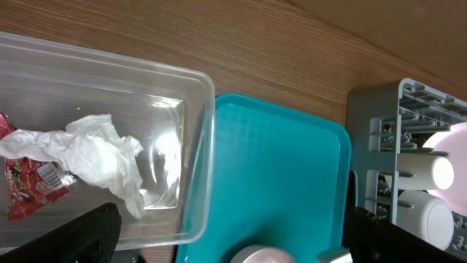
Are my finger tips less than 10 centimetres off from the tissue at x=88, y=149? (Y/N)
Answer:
N
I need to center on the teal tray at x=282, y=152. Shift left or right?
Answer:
Right
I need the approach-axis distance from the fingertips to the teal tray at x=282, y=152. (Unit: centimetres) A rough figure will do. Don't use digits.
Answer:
Twenty-nine centimetres
